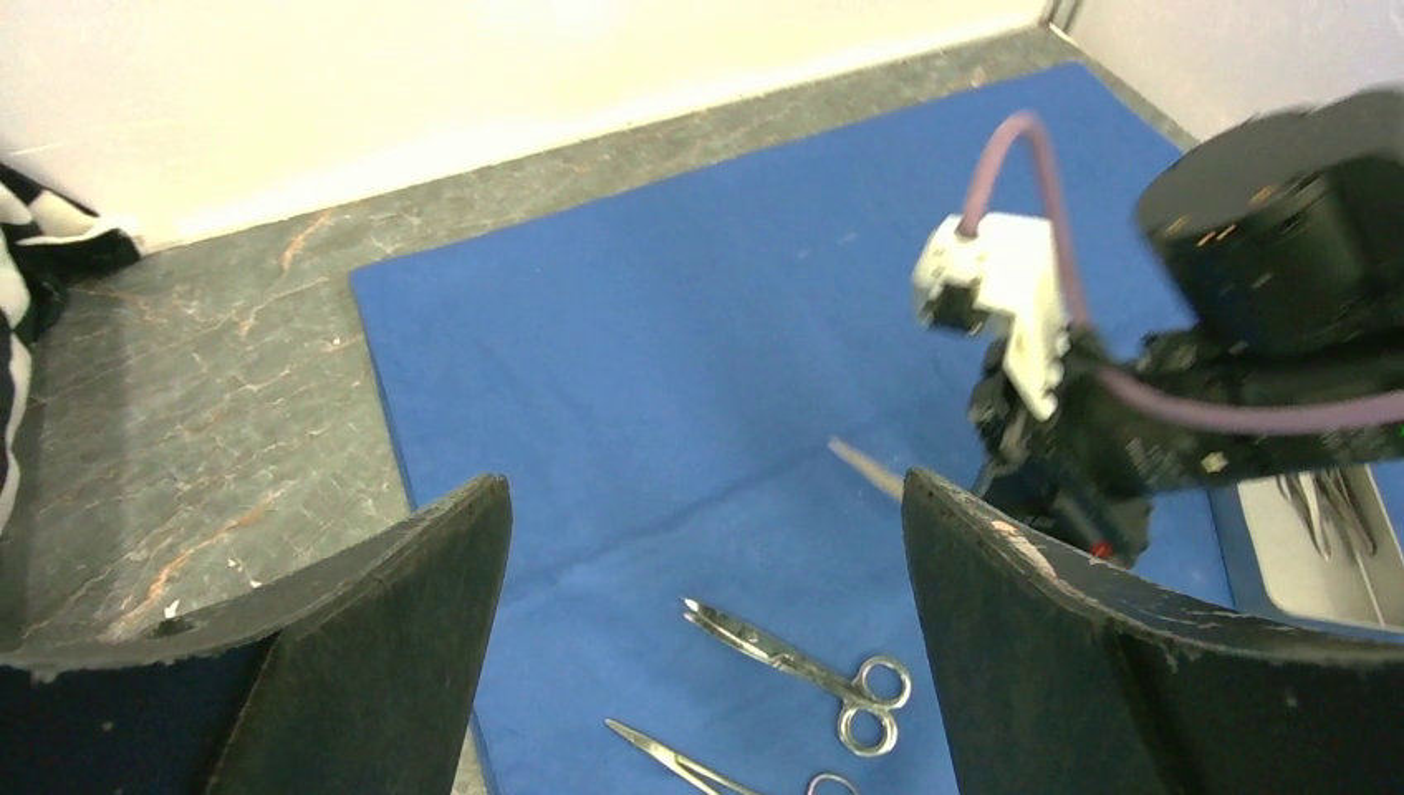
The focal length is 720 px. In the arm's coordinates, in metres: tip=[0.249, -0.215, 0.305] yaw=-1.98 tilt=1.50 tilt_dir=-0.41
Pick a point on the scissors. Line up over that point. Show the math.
Scissors: at (762, 646)
Going straight down, the gripper lands at: (694, 741)
Gap right in the picture ≈ 0.039 m
Gap up in the picture ≈ 0.049 m
Picture right, in the arm's axes = (cos(yaw), sin(yaw)) = (cos(-1.98), sin(-1.98)) = (-0.398, -0.917)
Picture up, in the arm's axes = (-sin(yaw), cos(yaw)) = (0.917, -0.398)
Move = gap right · picture right + gap up · picture up = 0.039 · (-0.398, -0.917) + 0.049 · (0.917, -0.398) = (0.029, -0.055) m
Goal = tip + move = (0.249, -0.215) + (0.029, -0.055) = (0.278, -0.270) m
Distance to move = √(0.029² + (-0.055)²) = 0.062 m
Lined up already (within 0.02 m)? 0.062 ≥ 0.02, so no
